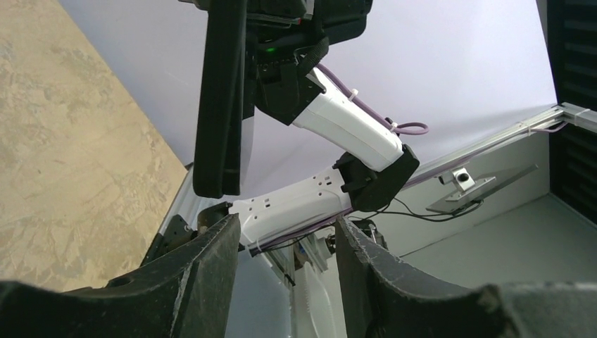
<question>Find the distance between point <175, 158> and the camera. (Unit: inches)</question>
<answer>That's 28.5 inches.</answer>
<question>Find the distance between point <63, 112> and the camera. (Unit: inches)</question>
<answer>That's 18.3 inches.</answer>
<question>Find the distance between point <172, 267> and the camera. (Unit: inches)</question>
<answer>That's 3.3 inches.</answer>
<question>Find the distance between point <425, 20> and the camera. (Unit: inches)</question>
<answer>That's 26.9 inches.</answer>
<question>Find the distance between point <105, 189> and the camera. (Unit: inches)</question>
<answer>That's 18.8 inches.</answer>
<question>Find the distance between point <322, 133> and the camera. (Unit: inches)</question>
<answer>That's 14.7 inches.</answer>
